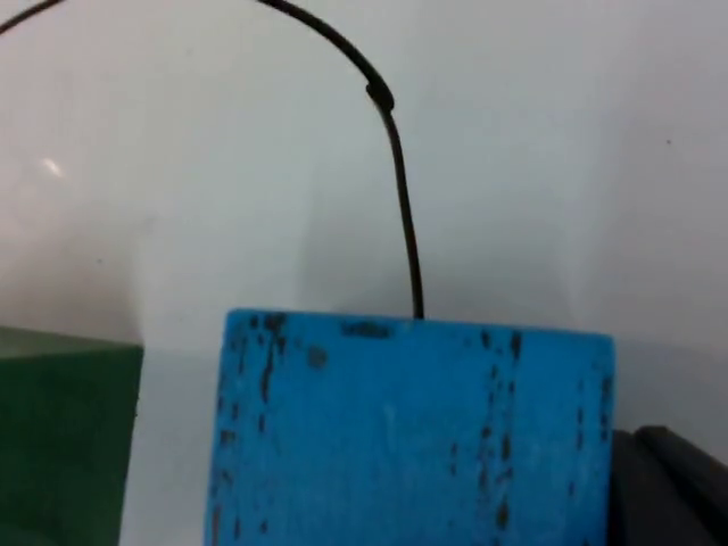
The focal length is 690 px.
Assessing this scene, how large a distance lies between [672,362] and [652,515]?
0.054 metres

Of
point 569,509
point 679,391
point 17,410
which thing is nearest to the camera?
point 569,509

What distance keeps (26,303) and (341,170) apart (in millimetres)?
80

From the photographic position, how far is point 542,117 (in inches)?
5.62

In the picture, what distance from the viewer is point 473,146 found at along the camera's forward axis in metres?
0.145

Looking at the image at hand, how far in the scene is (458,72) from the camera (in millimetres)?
147

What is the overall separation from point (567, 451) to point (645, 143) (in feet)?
0.251

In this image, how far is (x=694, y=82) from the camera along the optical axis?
137 mm

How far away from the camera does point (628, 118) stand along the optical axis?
13.9cm

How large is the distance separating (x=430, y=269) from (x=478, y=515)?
0.215 feet

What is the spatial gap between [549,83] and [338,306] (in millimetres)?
63

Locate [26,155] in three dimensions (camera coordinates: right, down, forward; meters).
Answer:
(-0.080, -0.033, 0.166)

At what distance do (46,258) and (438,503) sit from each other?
0.117m

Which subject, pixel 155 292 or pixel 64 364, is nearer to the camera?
pixel 64 364

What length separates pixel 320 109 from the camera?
15.2cm

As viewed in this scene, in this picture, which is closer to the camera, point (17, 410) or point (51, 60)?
point (17, 410)

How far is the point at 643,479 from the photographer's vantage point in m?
0.097

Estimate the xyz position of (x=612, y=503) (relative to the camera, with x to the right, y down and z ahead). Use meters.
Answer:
(0.034, 0.029, 0.095)

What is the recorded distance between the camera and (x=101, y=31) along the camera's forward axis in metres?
0.165

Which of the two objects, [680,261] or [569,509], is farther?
[680,261]

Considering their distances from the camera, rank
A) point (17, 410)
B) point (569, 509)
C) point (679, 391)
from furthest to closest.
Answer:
point (679, 391)
point (17, 410)
point (569, 509)

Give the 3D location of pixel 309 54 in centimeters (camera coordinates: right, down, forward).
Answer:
(-1.2, -5.3, 15.4)

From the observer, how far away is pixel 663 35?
139 mm
